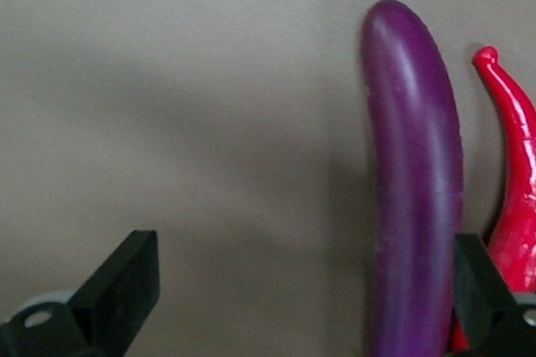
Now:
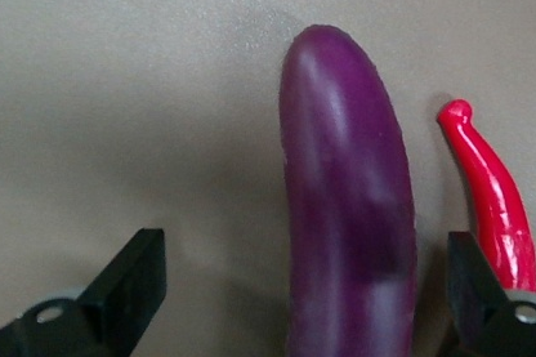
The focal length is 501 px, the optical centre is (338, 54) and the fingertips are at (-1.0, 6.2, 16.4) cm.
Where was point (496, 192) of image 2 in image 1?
[519, 113]
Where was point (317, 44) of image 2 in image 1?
[386, 15]
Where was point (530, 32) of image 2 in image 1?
out of view
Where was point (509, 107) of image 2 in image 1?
[527, 50]
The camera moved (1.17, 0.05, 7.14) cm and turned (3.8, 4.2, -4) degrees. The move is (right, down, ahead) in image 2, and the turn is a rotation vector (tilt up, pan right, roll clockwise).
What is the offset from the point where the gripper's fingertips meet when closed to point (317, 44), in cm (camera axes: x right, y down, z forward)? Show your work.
Match in image 1: (386, 15)
Lens distortion: small
Without the rotation = (386, 15) rotated by (-3.8, -4.2, 4) degrees = (350, 51)
Parallax in x = 350 − 317 = 33 px
Pixels from centre = 350 − 338 = 12 px
Depth = (focal length × move right − pixels from centre × move ahead) / parallax = (501 × 1.17 − 12 × 7.14) / 33 = (586.17 − 85.68) / 33 = 500.49 / 33 = 15.2 cm
Right of the camera = (x − centre x) × depth / focal length = (317 − 338) × 15.2 / 501 = -0.6 cm
Down from the camera = (y − centre y) × depth / focal length = (44 − 54) × 15.2 / 501 = -0.3 cm
Offset = (right, down, depth) − fingertips = (-0.6, -0.3, 15.2) − (-1.0, 6.2, 16.4) = (0.4, -6.5, -1.2) cm
Between the fingers? no
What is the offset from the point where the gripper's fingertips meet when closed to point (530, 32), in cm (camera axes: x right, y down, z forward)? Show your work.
Match in image 1: out of view, so can't triangulate
Estimated depth ≈ 19.7 cm
Right of the camera = (x − centre x) × depth / focal length = (530 − 338) × 19.7 / 501 = 7.5 cm
Down from the camera = (y − centre y) × depth / focal length = (32 − 54) × 19.7 / 501 = -0.9 cm
Offset = (right, down, depth) − fingertips = (7.5, -0.9, 19.7) − (-1.0, 6.2, 16.4) = (8.5, -7.1, 3.3) cm
Between the fingers? no
